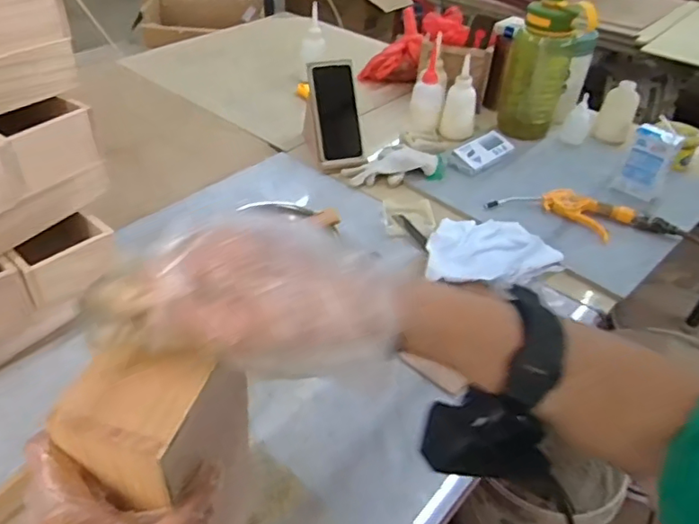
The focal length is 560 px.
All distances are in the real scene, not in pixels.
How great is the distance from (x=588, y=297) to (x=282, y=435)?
46.5cm

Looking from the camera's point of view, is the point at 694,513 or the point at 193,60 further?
the point at 193,60

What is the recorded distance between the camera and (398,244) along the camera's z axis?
0.83 metres

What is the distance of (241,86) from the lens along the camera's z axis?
1.30 metres

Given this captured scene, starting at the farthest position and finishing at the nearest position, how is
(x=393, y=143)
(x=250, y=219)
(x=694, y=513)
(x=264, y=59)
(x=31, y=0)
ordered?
(x=264, y=59)
(x=393, y=143)
(x=250, y=219)
(x=31, y=0)
(x=694, y=513)

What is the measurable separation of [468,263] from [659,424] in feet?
1.56

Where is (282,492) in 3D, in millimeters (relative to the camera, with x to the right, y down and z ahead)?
(-62, 209, 512)

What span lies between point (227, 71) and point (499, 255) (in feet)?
2.91

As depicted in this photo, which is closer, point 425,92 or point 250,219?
point 250,219

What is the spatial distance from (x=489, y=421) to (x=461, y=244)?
0.54 meters

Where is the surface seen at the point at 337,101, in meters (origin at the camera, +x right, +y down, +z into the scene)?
(-0.023, -0.289, 0.988)

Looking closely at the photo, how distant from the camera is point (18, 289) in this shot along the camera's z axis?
1.878 ft

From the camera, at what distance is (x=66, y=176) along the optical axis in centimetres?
57.8

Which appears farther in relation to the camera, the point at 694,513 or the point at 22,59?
the point at 22,59

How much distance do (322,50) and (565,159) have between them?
0.59 meters

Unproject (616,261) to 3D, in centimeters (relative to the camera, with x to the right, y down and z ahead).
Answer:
(39.7, -0.3, 85.5)

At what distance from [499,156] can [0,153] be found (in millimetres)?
805

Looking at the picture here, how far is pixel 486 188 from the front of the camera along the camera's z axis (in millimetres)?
959

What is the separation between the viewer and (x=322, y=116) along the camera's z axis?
3.246 feet

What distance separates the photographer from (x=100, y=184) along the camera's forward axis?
0.65m

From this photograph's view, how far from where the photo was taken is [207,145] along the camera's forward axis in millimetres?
1060

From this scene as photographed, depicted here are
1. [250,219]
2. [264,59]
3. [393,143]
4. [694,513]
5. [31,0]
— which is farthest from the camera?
[264,59]

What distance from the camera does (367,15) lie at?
2.62 metres
